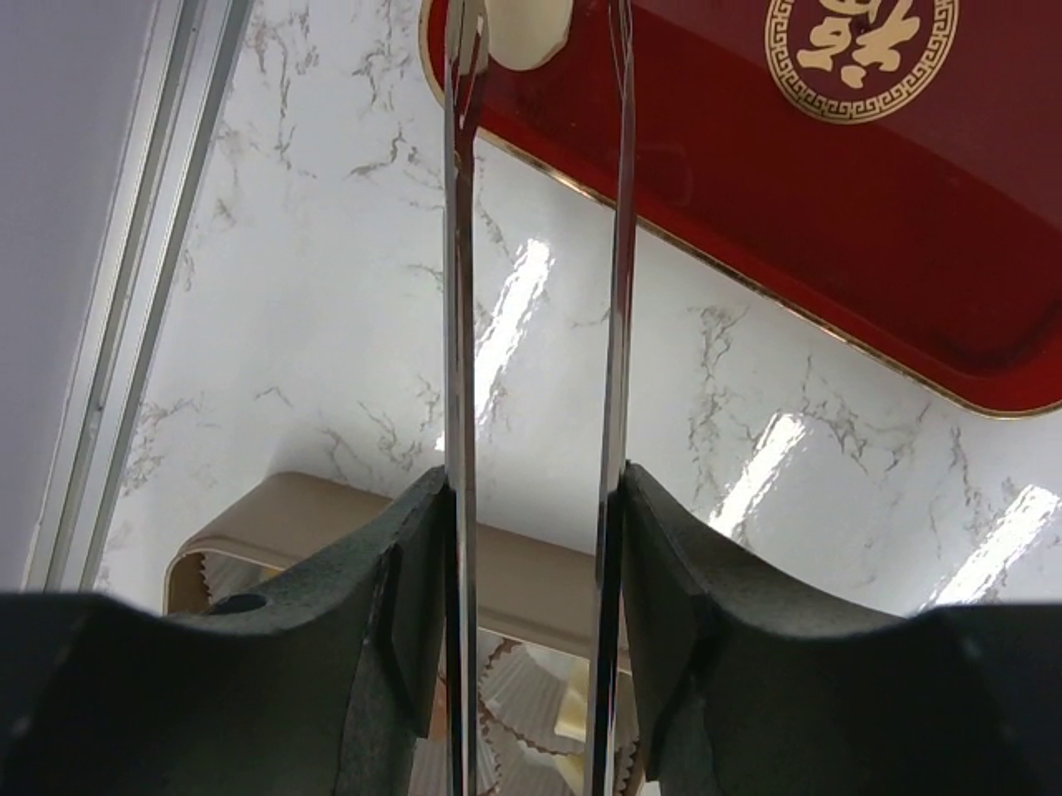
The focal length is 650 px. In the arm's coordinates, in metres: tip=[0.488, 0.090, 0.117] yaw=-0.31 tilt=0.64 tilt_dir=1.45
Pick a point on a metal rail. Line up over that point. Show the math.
Metal rail: pixel (141, 249)
Spot straight below the gripper: (573, 382)
Offset right in the image ≈ -0.179 m
Offset up in the image ≈ 0.050 m
Image right, in the arm's axes = (cos(yaw), sin(yaw)) = (cos(-0.31), sin(-0.31)) = (0.952, -0.305)
Image up, in the arm's axes = (-sin(yaw), cos(yaw)) = (0.305, 0.952)
Move = offset right × image right + offset up × image up = -0.179 × (0.952, -0.305) + 0.050 × (0.305, 0.952) = (-0.155, 0.102) m
Goal = tip + move = (0.488, 0.090) + (-0.155, 0.102) = (0.333, 0.192) m
Distance to move = √((-0.155)² + 0.102²) = 0.186 m
Lined up already (within 0.02 m)? 0.186 ≥ 0.02, so no
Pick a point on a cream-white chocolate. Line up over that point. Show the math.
Cream-white chocolate: pixel (528, 25)
Spot straight below the gripper: (573, 382)
Offset right in the image ≈ -0.012 m
Offset up in the image ≈ 0.116 m
Image right, in the arm's axes = (cos(yaw), sin(yaw)) = (cos(-0.31), sin(-0.31)) = (0.952, -0.305)
Image up, in the arm's axes = (-sin(yaw), cos(yaw)) = (0.305, 0.952)
Move = offset right × image right + offset up × image up = -0.012 × (0.952, -0.305) + 0.116 × (0.305, 0.952) = (0.024, 0.114) m
Goal = tip + move = (0.488, 0.090) + (0.024, 0.114) = (0.512, 0.204) m
Distance to move = √(0.024² + 0.114²) = 0.116 m
Lined up already (within 0.02 m)? 0.116 ≥ 0.02, so no
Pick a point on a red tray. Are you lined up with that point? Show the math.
Red tray: pixel (797, 216)
Spot straight below the gripper: (573, 382)
Offset right in the image ≈ 0.075 m
Offset up in the image ≈ 0.061 m
Image right, in the arm's axes = (cos(yaw), sin(yaw)) = (cos(-0.31), sin(-0.31)) = (0.952, -0.305)
Image up, in the arm's axes = (-sin(yaw), cos(yaw)) = (0.305, 0.952)
Move = offset right × image right + offset up × image up = 0.075 × (0.952, -0.305) + 0.061 × (0.305, 0.952) = (0.090, 0.035) m
Goal = tip + move = (0.488, 0.090) + (0.090, 0.035) = (0.578, 0.125) m
Distance to move = √(0.090² + 0.035²) = 0.097 m
Lined up (within 0.02 m)? 0.097 ≥ 0.02, so no
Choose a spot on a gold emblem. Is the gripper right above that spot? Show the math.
Gold emblem: pixel (860, 53)
Spot straight below the gripper: (573, 382)
Offset right in the image ≈ 0.089 m
Offset up in the image ≈ 0.108 m
Image right, in the arm's axes = (cos(yaw), sin(yaw)) = (cos(-0.31), sin(-0.31)) = (0.952, -0.305)
Image up, in the arm's axes = (-sin(yaw), cos(yaw)) = (0.305, 0.952)
Move = offset right × image right + offset up × image up = 0.089 × (0.952, -0.305) + 0.108 × (0.305, 0.952) = (0.118, 0.076) m
Goal = tip + move = (0.488, 0.090) + (0.118, 0.076) = (0.606, 0.166) m
Distance to move = √(0.118² + 0.076²) = 0.140 m
Lined up (within 0.02 m)? 0.140 ≥ 0.02, so no
